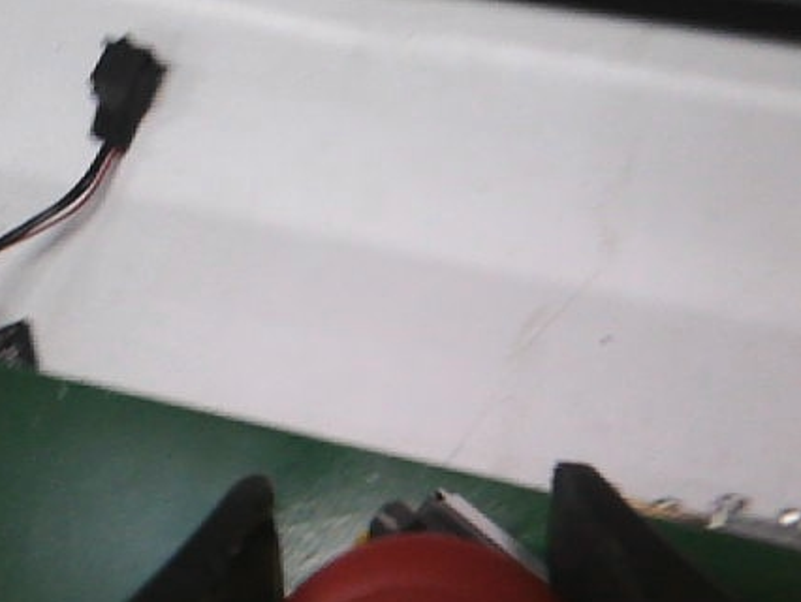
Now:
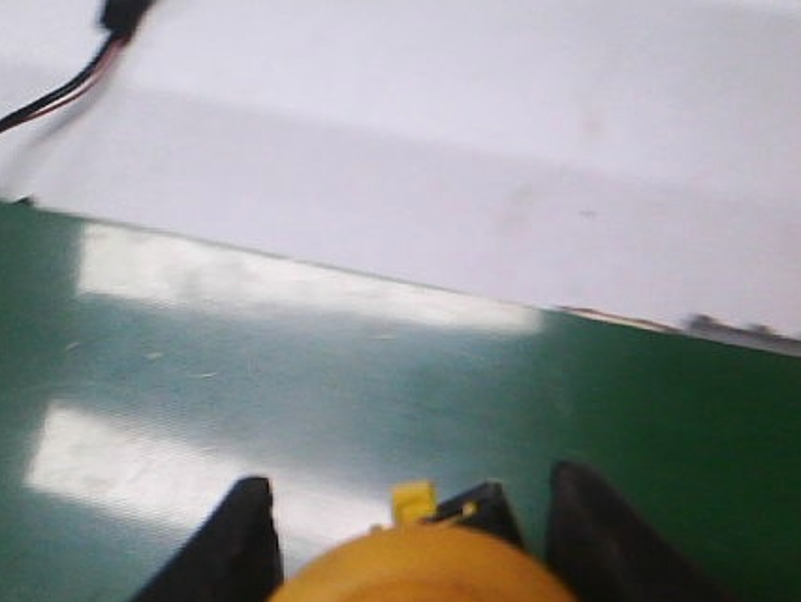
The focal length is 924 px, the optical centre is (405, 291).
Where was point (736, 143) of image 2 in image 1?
[763, 261]
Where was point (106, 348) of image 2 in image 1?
[93, 531]
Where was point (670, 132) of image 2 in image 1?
[692, 248]
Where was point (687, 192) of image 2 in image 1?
[711, 315]
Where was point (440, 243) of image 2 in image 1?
[450, 370]
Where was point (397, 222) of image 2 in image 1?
[404, 347]
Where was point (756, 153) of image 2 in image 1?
[785, 272]
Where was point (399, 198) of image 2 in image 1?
[406, 320]
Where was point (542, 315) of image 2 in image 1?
hidden
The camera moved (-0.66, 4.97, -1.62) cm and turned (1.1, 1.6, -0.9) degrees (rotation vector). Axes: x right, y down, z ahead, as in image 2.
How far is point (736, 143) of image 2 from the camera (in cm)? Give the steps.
Match in image 1: (763, 261)
Lens distortion: small
Without the rotation = (763, 261) rotated by (-1.1, -1.6, 0.9) degrees = (734, 284)
Shift in y = 284 - 143 = 141 px
Pixels from centre = 284 - 291 = -7 px
Depth = (focal length × move down - pixels from centre × move ahead) / shift = (924 × 4.97 - (-7) × (-1.62)) / 141 = (4592.28 - 11.34) / 141 = 4580.94 / 141 = 32.5 cm
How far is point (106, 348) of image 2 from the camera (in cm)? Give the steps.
Match in image 1: (93, 531)
Lens distortion: small
Without the rotation = (93, 531) rotated by (-1.1, -1.6, 0.9) degrees = (58, 547)
Shift in y = 547 - 348 = 199 px
Pixels from centre = 547 - 291 = 256 px
Depth = (focal length × move down - pixels from centre × move ahead) / shift = (924 × 4.97 - 256 × (-1.62)) / 199 = (4592.28 - (-414.72)) / 199 = 5007 / 199 = 25.2 cm
